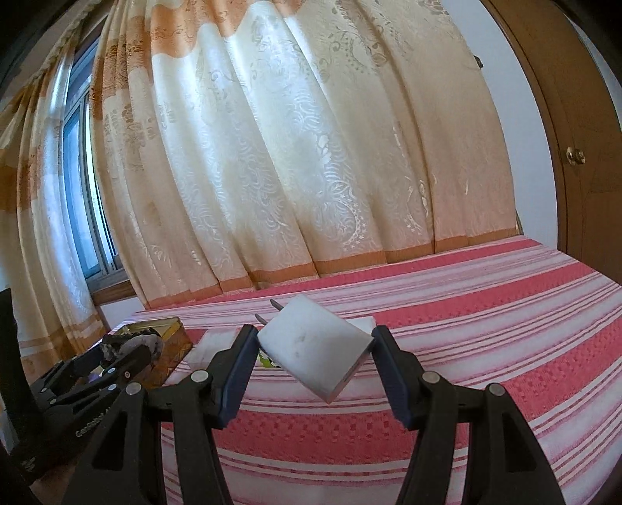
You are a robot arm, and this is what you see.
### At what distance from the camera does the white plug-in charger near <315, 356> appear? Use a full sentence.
Seen from the camera, the white plug-in charger near <315, 356> lies at a depth of 4.0 inches.

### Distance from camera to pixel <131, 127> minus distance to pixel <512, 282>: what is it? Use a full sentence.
Depth-wise, pixel <131, 127> exceeds pixel <512, 282> by 6.2 inches.

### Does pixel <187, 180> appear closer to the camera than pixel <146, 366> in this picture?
no

